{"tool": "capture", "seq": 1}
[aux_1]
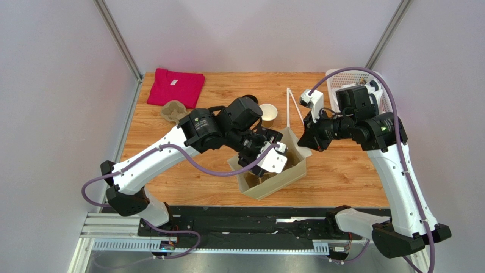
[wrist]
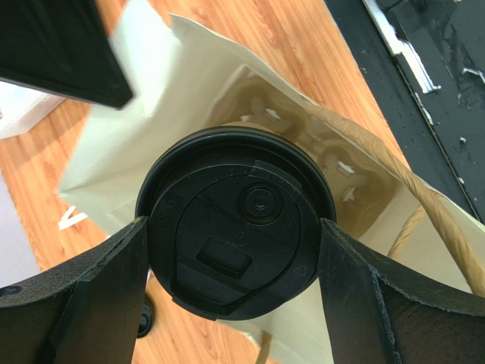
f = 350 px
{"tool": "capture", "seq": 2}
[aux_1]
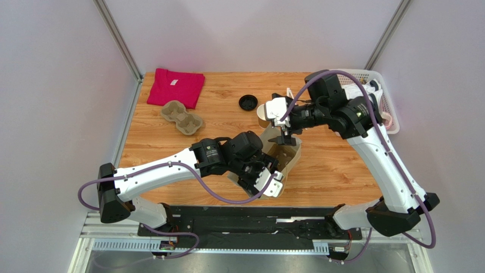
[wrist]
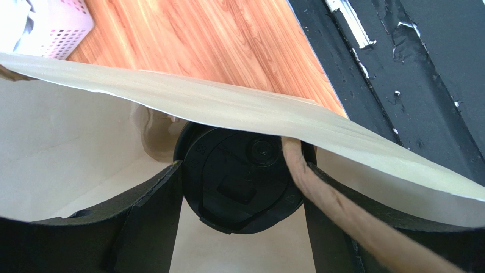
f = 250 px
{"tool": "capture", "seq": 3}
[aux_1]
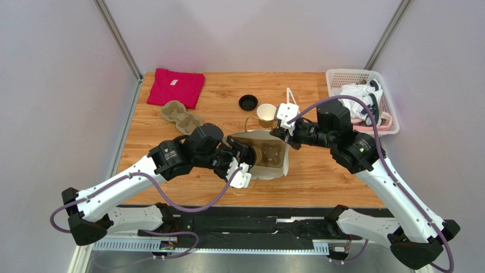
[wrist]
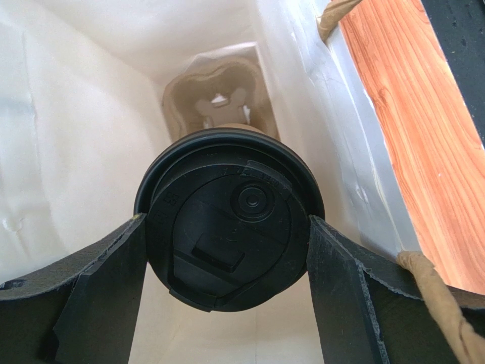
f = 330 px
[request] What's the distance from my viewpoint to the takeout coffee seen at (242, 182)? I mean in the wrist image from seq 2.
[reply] Approx. 14.2 centimeters
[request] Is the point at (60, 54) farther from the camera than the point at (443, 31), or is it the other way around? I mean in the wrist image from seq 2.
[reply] The point at (60, 54)
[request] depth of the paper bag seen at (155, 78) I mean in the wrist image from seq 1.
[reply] Approx. 18.3 centimeters
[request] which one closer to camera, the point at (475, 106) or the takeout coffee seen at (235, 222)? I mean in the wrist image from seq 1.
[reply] The takeout coffee seen at (235, 222)
